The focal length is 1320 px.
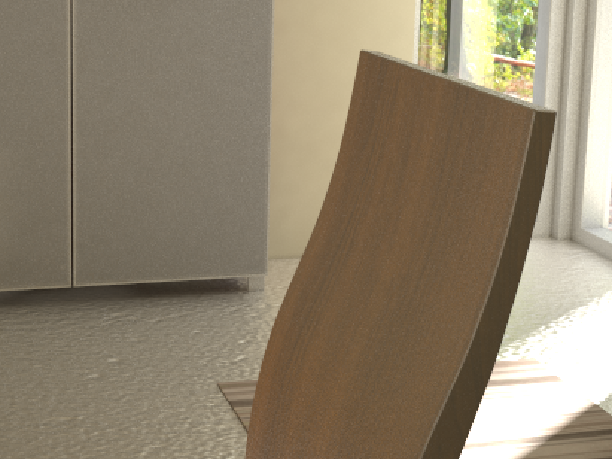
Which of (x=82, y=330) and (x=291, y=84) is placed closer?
(x=82, y=330)

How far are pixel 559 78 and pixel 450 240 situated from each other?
368 cm

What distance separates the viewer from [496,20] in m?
4.46

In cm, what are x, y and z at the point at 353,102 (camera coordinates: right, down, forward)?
(4, -12, 123)

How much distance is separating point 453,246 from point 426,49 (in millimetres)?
3478

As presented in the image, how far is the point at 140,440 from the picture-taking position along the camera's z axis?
287 cm

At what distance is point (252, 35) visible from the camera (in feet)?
12.3

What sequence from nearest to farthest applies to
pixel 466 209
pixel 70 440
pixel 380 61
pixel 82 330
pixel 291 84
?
pixel 466 209, pixel 380 61, pixel 70 440, pixel 82 330, pixel 291 84

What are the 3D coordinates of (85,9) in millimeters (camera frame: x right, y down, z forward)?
(-603, -601, 3578)

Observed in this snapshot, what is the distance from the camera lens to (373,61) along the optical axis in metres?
1.20

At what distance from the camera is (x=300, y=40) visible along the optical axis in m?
4.14

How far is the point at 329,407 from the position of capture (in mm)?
1108

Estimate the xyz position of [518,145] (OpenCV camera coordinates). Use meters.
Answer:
(0.15, -0.06, 0.92)

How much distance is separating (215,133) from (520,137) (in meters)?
2.89

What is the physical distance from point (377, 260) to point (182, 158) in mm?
2693

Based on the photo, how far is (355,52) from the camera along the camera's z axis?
421 centimetres

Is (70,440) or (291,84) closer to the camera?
(70,440)

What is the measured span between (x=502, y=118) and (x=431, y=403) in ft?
0.69

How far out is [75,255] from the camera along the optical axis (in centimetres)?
374

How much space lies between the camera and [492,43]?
4471mm

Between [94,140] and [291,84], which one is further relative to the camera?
[291,84]

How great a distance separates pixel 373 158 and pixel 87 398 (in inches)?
80.7

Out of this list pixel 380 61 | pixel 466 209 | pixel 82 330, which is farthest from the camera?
pixel 82 330
